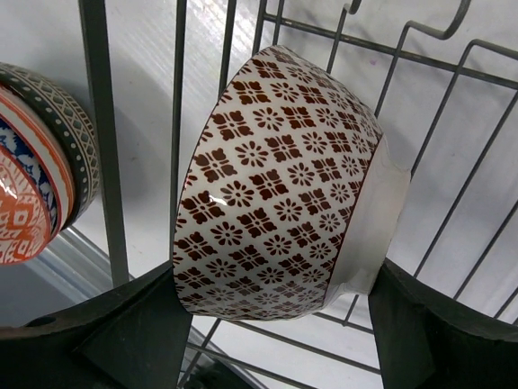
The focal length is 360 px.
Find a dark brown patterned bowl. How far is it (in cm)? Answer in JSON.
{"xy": [292, 198], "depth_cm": 9.8}
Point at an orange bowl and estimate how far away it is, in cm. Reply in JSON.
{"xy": [24, 218], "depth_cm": 18.7}
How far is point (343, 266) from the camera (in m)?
0.113
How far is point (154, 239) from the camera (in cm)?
30.4
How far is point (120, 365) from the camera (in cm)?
8.4
